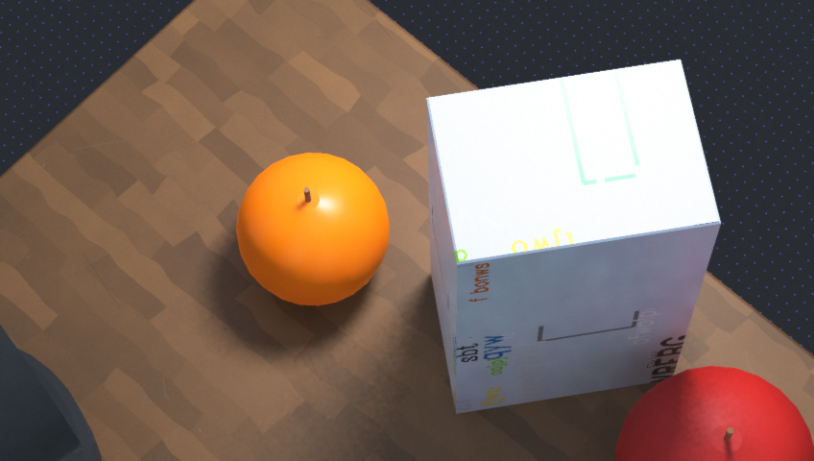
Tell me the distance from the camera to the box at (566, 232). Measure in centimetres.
approx. 68.2 cm
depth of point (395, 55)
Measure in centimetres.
approx. 90.1 cm
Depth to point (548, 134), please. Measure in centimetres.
approx. 69.7 cm
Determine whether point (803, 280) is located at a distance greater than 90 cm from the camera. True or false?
true
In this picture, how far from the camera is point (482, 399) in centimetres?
approx. 81.7 cm
